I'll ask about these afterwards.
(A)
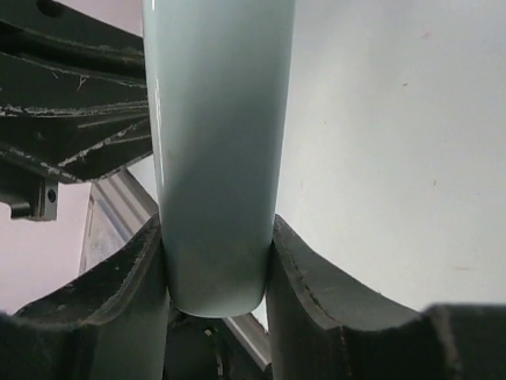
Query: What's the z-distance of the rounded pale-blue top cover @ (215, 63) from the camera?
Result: roughly 3.5 inches
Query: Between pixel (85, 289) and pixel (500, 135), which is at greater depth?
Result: pixel (500, 135)
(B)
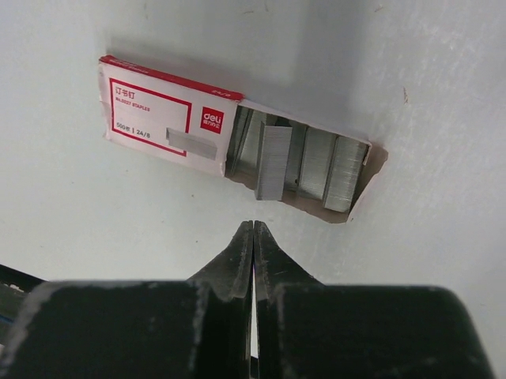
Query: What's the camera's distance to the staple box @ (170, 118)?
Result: roughly 5.4 inches
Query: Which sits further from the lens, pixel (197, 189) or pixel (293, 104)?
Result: pixel (197, 189)
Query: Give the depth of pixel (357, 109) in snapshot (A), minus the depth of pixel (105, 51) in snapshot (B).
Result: 5.6 inches
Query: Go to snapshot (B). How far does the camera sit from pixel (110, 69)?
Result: roughly 5.3 inches
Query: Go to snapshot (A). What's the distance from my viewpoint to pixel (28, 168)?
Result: roughly 7.1 inches
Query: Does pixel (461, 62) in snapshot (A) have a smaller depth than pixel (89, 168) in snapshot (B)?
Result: no
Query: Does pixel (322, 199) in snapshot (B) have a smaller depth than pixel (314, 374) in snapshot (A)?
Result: no
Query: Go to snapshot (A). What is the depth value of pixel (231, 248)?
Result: roughly 4.6 inches
